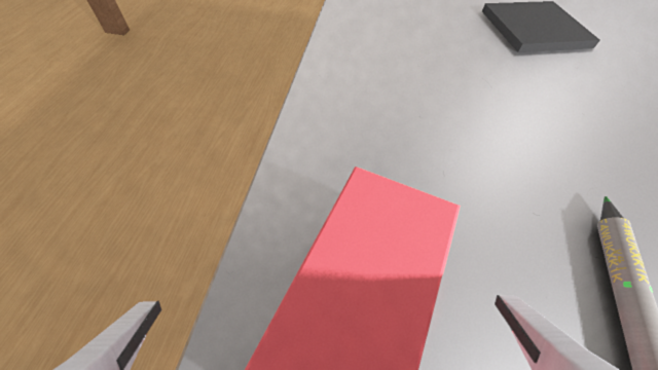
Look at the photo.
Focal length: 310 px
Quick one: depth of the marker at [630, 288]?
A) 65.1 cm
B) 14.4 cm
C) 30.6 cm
B

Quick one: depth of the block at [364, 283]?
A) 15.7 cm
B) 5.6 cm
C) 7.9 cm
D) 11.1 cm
D

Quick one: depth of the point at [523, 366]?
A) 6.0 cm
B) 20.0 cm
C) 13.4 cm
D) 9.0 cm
C

